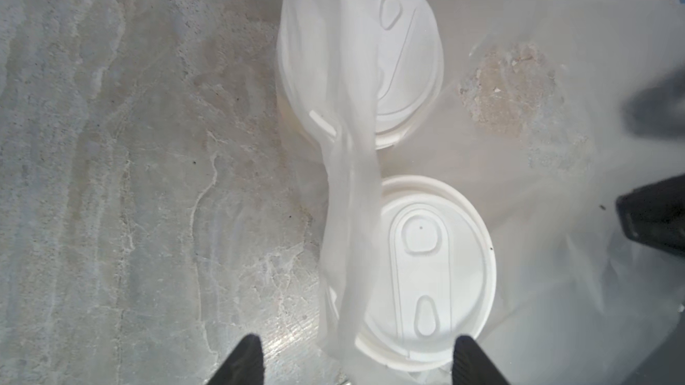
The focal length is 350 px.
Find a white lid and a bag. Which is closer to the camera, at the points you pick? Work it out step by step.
White lid: at (434, 293), depth ≈ 16.2 cm
Bag: at (548, 34), depth ≈ 44.2 cm
Depths: 16.2 < 44.2
Answer: white lid
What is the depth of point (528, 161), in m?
0.415
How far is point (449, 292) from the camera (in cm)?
16.3
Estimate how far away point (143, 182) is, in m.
0.293
